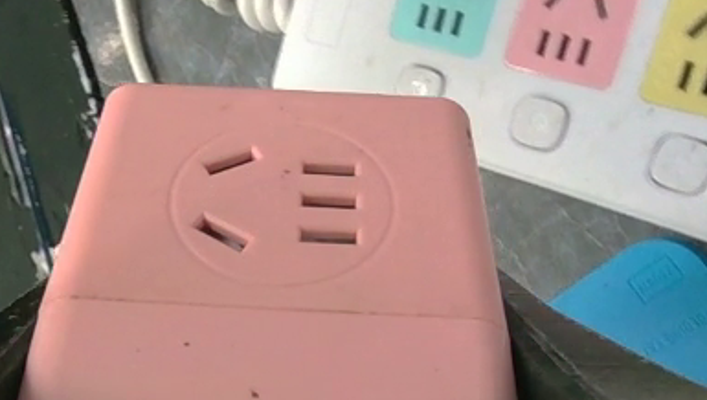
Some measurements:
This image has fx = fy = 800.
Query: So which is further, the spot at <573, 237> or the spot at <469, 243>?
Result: The spot at <573, 237>.
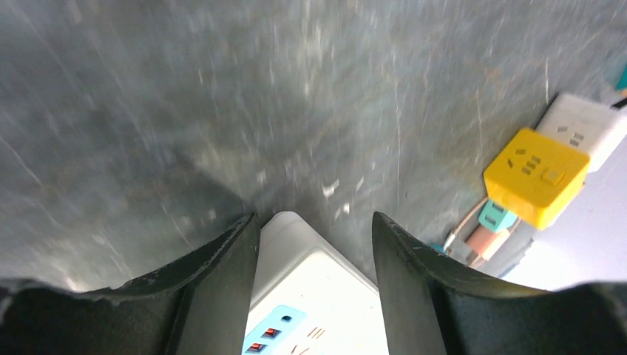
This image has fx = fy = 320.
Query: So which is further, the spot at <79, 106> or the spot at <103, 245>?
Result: The spot at <103, 245>.
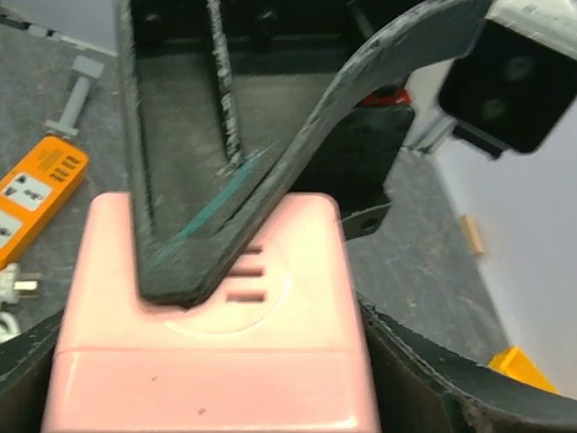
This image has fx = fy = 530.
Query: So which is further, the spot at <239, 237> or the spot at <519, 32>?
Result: The spot at <519, 32>.
